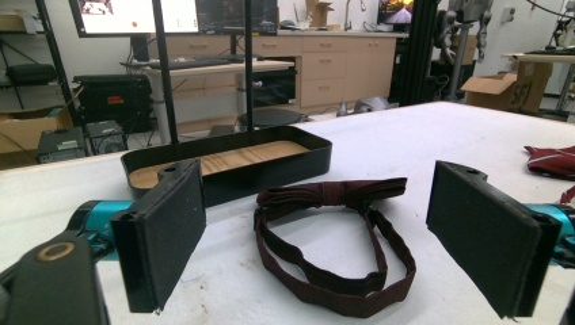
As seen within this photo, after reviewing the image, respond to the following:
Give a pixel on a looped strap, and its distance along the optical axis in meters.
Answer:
(332, 237), 0.217 meters

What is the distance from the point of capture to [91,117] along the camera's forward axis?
2345 millimetres

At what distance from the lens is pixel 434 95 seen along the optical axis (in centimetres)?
333.4

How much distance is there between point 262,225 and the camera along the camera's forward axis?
20.7cm

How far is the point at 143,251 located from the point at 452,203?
0.087 metres

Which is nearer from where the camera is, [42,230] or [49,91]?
[42,230]

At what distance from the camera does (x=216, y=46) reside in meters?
2.423

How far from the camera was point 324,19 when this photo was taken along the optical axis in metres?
3.174

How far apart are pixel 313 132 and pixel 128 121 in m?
2.490

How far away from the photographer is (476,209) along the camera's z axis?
3.05 inches

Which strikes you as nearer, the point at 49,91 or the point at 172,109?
the point at 172,109

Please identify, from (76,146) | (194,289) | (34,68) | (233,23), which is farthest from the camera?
(34,68)

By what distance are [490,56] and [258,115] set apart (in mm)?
4682

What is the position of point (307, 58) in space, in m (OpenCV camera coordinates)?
(0.192, -1.025, 2.916)

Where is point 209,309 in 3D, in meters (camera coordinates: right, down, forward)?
(-0.043, 0.080, 0.159)

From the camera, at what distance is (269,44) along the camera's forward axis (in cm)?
266.8

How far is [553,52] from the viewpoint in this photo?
172.0 centimetres

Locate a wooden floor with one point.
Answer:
(224, 163)

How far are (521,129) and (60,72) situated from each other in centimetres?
284.8
